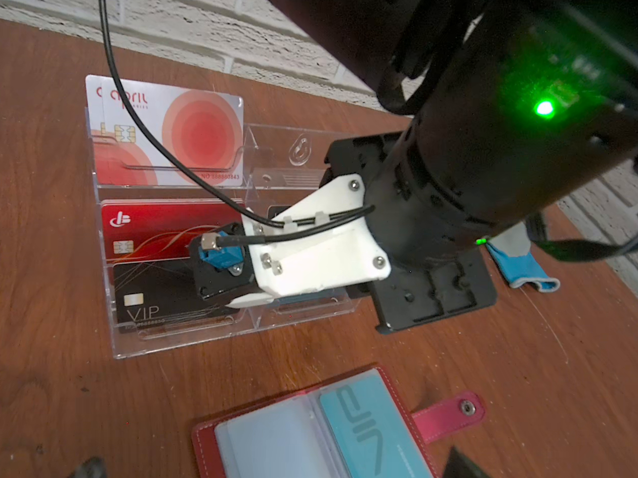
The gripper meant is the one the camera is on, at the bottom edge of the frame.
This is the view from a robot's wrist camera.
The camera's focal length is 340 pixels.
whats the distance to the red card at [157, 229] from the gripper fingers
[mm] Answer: ~156 millimeters
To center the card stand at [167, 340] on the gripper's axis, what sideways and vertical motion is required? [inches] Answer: left: 2.9 inches and down: 2.1 inches
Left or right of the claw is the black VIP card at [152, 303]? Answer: left
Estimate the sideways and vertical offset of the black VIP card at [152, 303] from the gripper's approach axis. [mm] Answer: left: 79 millimeters and down: 26 millimeters
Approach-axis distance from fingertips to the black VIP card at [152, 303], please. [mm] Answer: ~132 millimeters
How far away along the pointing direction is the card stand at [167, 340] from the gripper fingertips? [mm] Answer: ~131 millimeters
